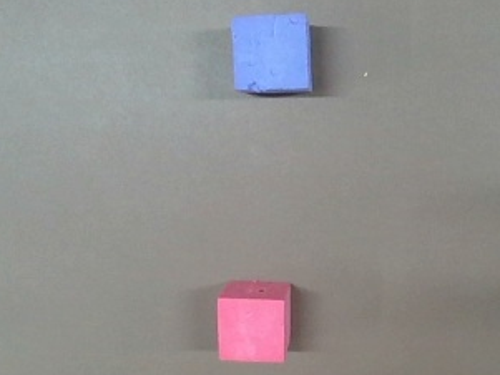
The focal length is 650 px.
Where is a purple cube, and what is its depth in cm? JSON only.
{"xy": [274, 53], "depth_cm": 52.1}
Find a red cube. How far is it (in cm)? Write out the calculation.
Position in the image: (253, 322)
Opposite edges: (254, 281), (254, 362)
Span in pixels = 362 - 281 = 81 px
True span ≈ 7.6 cm
Depth = focal length × true span / span in pixels = 650 × 7.6 / 81 = 61.0 cm
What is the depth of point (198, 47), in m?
0.578
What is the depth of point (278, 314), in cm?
56.5
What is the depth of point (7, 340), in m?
0.645
